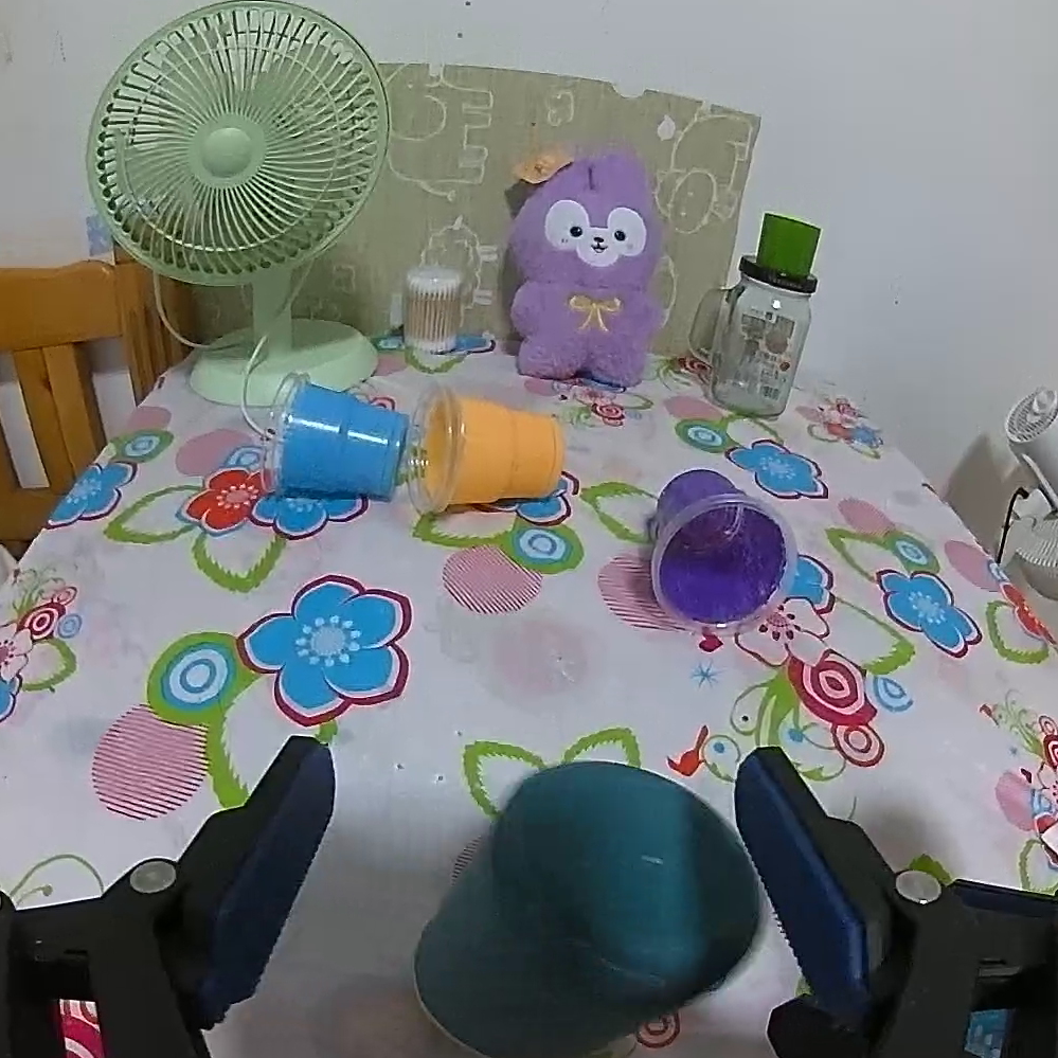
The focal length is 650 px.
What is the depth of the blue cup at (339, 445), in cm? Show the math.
True size ~ 6.8 cm
Edge pixels: (327, 499), (352, 391)
Size in pixels = sqrt((352 - 327)**2 + (499 - 391)**2) = 111 px
Distance from the camera = focal length * true size / size in pixels = 650 * 6.8 / 111 = 39.8 cm
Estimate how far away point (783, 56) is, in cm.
46.6
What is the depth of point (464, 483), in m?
0.370
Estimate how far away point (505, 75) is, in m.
0.479
